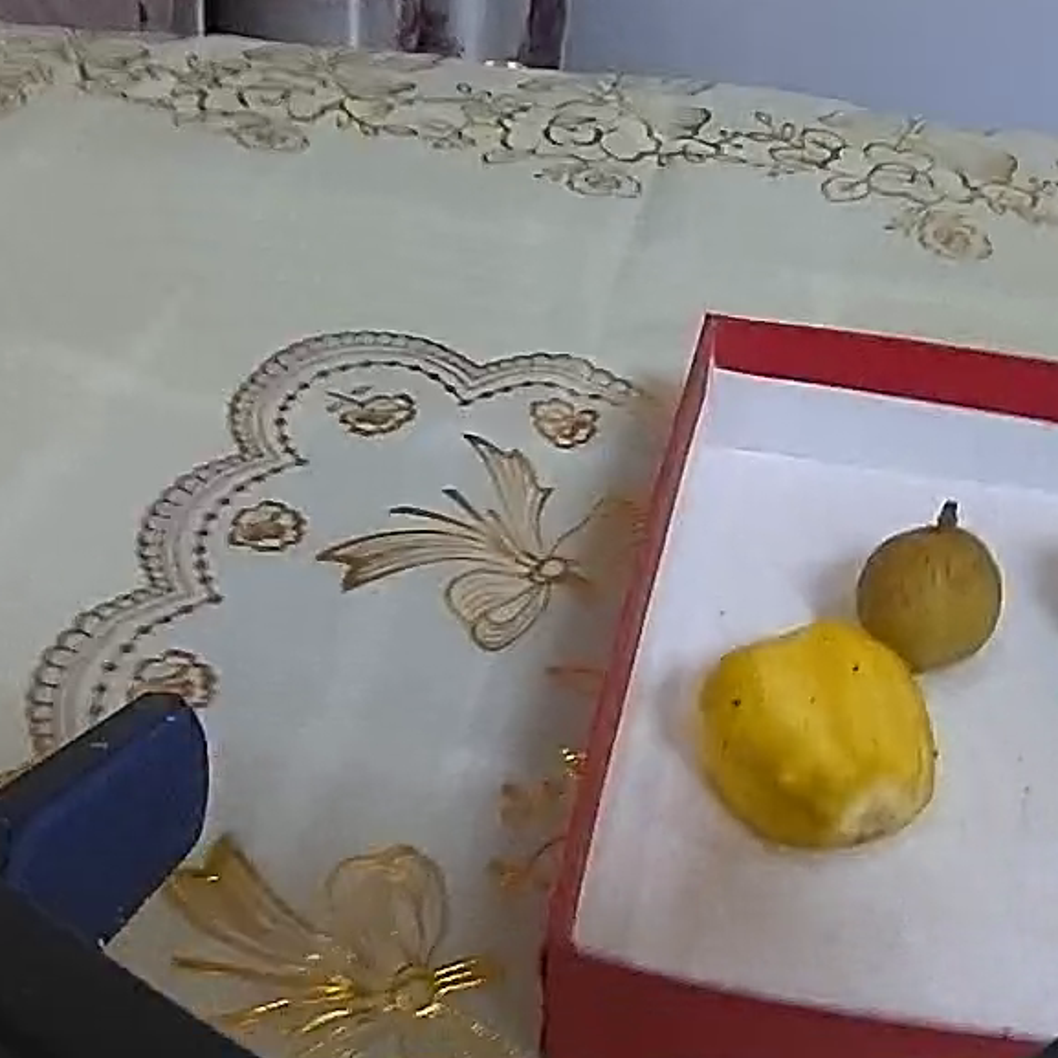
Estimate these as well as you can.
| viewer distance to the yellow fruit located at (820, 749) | 8.9 in. |
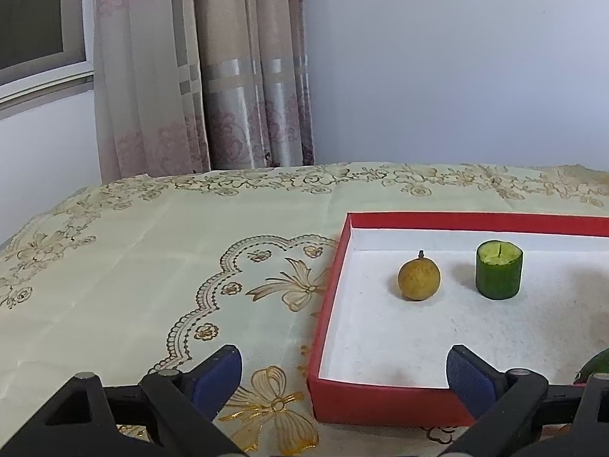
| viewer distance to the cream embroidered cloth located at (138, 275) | 12.5 in. |
